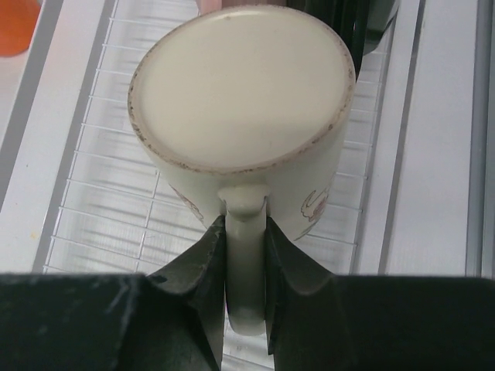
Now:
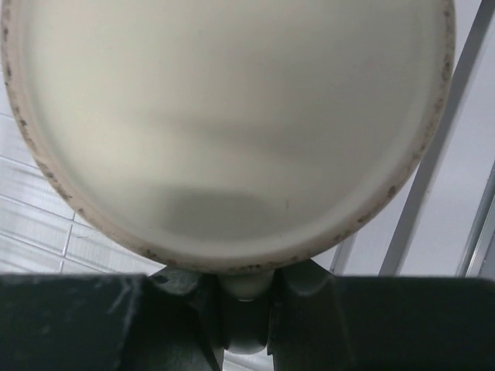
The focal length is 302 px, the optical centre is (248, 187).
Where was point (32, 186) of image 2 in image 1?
[111, 202]
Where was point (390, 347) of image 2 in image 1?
on the gripper
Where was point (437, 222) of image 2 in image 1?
[440, 187]
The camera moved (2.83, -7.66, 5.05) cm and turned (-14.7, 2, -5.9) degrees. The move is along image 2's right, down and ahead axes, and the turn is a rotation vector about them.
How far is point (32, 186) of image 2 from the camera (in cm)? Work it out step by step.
Same point in image 1: (111, 202)
Lens distortion: small
Corrected for the turn = (111, 202) rotated by (14.7, -2, 5.9) degrees = (97, 108)
Disparity in y = 108 − 186 = -78 px
Pixels from centre = 108 − 187 = -79 px
Depth = (focal length × move down − pixels from centre × move ahead) ÷ disparity = (302 × (-7.66) − (-79) × 5.05) ÷ (-78) = (-2313.32 − (-398.95)) ÷ (-78) = -1914.37 ÷ (-78) = 24.5 cm
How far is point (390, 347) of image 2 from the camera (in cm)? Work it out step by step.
Same point in image 1: it moves with the camera, so can't triangulate
Depth by eye ≈ 3.0 cm
